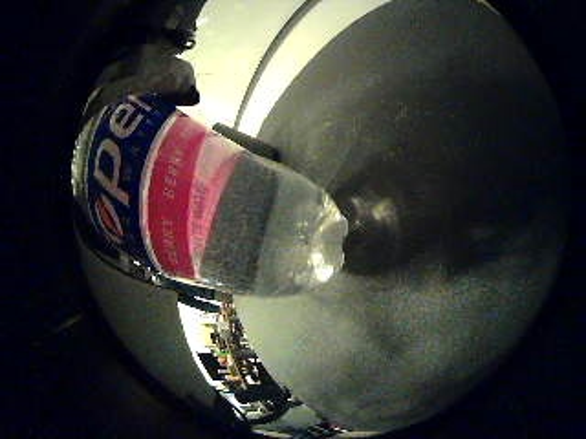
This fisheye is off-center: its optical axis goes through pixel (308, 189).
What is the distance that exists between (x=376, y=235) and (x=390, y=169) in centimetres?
4.6

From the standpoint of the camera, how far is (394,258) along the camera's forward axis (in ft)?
0.238

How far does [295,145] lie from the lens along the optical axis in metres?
0.225

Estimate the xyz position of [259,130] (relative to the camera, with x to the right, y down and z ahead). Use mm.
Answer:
(-335, -313, 687)

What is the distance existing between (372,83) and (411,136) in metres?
0.087

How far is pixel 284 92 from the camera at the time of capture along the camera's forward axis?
480 mm

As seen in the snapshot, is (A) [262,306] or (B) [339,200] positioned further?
(A) [262,306]

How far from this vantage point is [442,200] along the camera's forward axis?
6.0 cm

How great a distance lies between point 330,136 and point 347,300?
163 mm

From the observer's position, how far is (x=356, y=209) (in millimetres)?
104

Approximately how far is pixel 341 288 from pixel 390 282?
42 mm

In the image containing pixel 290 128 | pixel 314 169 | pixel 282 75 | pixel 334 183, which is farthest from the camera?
pixel 282 75

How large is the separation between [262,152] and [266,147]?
1.6cm

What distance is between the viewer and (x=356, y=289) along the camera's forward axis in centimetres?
8.5

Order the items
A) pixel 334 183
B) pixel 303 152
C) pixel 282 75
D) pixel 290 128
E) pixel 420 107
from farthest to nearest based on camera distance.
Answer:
1. pixel 282 75
2. pixel 290 128
3. pixel 303 152
4. pixel 334 183
5. pixel 420 107

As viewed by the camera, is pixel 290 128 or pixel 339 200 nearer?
pixel 339 200

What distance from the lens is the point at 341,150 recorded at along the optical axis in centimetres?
13.5

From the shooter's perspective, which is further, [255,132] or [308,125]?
[255,132]

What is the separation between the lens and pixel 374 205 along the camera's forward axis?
9.3cm

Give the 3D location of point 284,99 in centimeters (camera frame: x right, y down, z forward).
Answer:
(-12.3, -30.6, 42.1)

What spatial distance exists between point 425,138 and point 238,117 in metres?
0.852

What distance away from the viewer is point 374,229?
8.9cm

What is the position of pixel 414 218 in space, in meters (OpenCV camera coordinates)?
(0.055, 0.018, 0.070)
